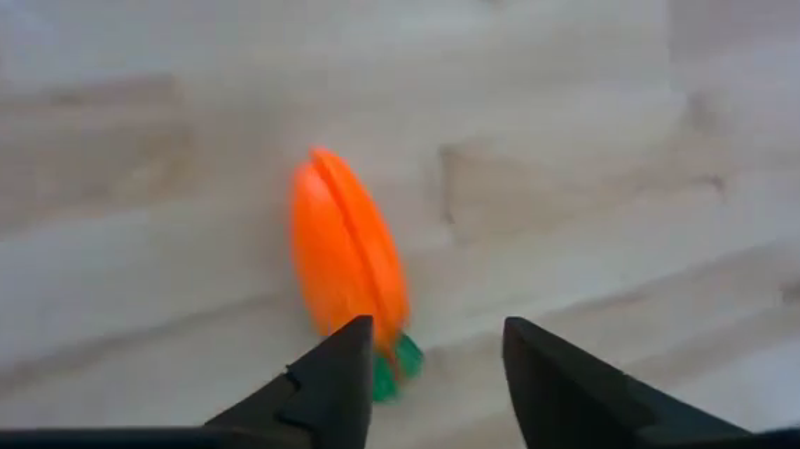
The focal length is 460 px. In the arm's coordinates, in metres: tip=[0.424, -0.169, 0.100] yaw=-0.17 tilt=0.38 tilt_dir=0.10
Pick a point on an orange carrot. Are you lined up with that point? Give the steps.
Orange carrot: pixel (349, 273)
Going straight down, the gripper lands at: (378, 280)
Offset right in the image ≈ -0.010 m
Offset up in the image ≈ 0.003 m
Image right, in the arm's axes = (cos(yaw), sin(yaw)) = (cos(-0.17), sin(-0.17)) = (0.986, -0.169)
Image up, in the arm's axes = (-sin(yaw), cos(yaw)) = (0.169, 0.986)
Move = offset right × image right + offset up × image up = -0.010 × (0.986, -0.169) + 0.003 × (0.169, 0.986) = (-0.009, 0.005) m
New position = tip + move = (0.424, -0.169) + (-0.009, 0.005) = (0.415, -0.164) m
Distance to move = √((-0.009)² + 0.005²) = 0.010 m
Lined up (within 0.02 m)? 0.010 < 0.02, so yes
